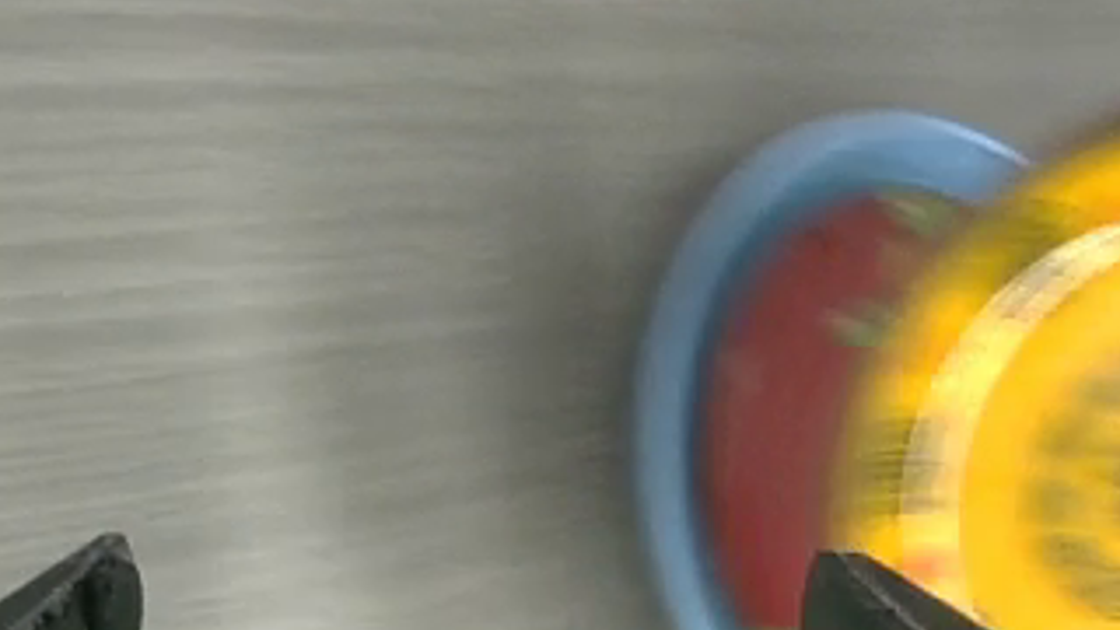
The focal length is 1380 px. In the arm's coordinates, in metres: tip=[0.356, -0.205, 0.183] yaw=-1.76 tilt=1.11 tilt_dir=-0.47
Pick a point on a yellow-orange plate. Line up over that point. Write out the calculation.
Yellow-orange plate: at (1114, 418)
Going straight down, the gripper lands at: (115, 604)
Offset right in the picture ~ 0.150 m
Offset up in the picture ~ 0.033 m
Picture right, in the arm's axes = (cos(yaw), sin(yaw)) = (cos(-1.76), sin(-1.76)) = (-0.188, -0.982)
Picture up, in the arm's axes = (-sin(yaw), cos(yaw)) = (0.982, -0.188)
Move = offset right * picture right + offset up * picture up = 0.150 * (-0.188, -0.982) + 0.033 * (0.982, -0.188) = (0.004, -0.154) m
New position = tip + move = (0.356, -0.205) + (0.004, -0.154) = (0.360, -0.359) m
Distance to move = sqrt(0.004**2 + (-0.154)**2) = 0.154 m
Lined up before the move (within 0.02 m)? 0.154 >= 0.02, so no
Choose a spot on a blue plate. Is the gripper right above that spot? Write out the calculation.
Blue plate: at (834, 159)
Going straight down, the gripper lands at: (115, 604)
Offset right in the picture ~ 0.180 m
Offset up in the picture ~ 0.119 m
Picture right, in the arm's axes = (cos(yaw), sin(yaw)) = (cos(-1.76), sin(-1.76)) = (-0.188, -0.982)
Picture up, in the arm's axes = (-sin(yaw), cos(yaw)) = (0.982, -0.188)
Move = offset right * picture right + offset up * picture up = 0.180 * (-0.188, -0.982) + 0.119 * (0.982, -0.188) = (0.083, -0.199) m
New position = tip + move = (0.356, -0.205) + (0.083, -0.199) = (0.439, -0.404) m
Distance to move = sqrt(0.083**2 + (-0.199)**2) = 0.216 m
Lined up (within 0.02 m)? 0.216 >= 0.02, so no
